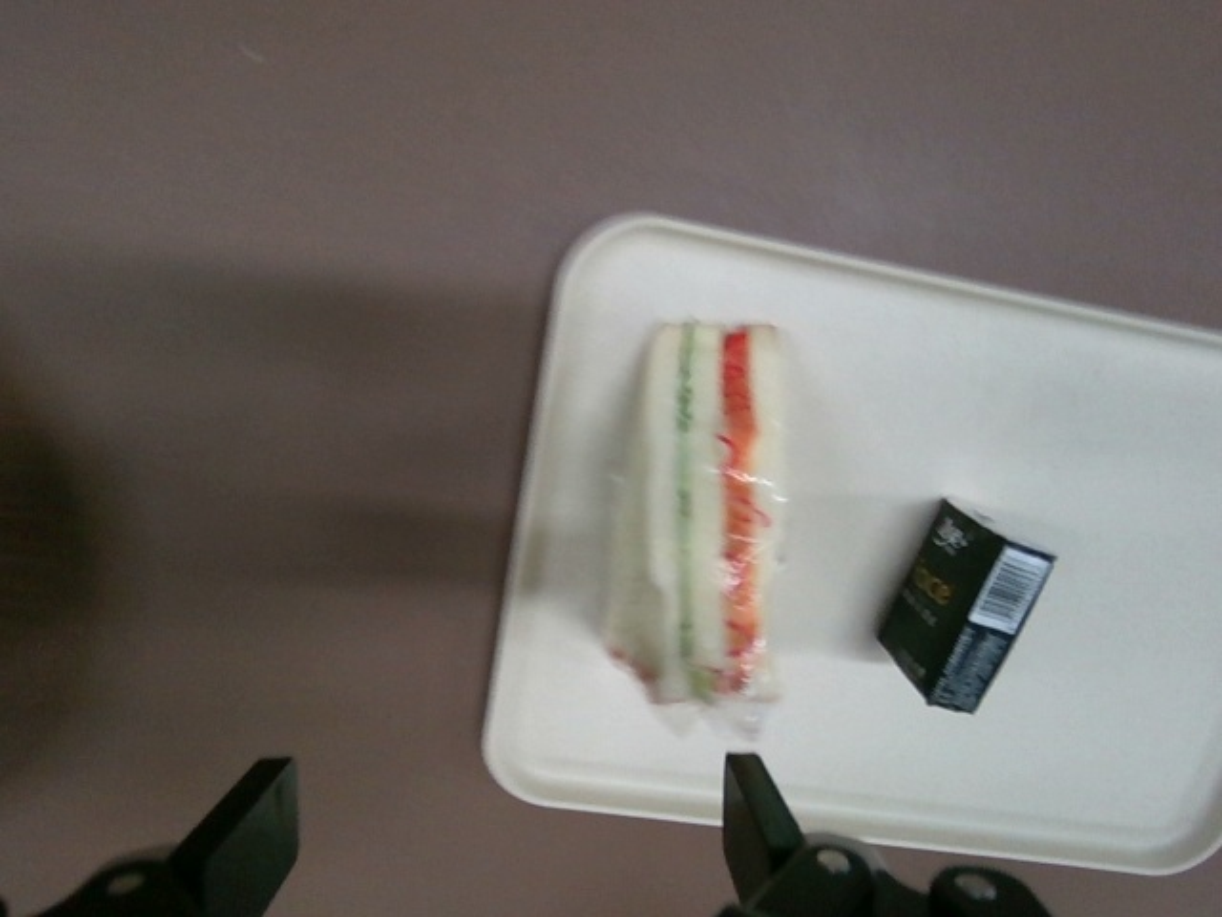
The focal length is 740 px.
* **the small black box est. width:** 5 cm.
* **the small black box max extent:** 7 cm.
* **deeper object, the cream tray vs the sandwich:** The cream tray.
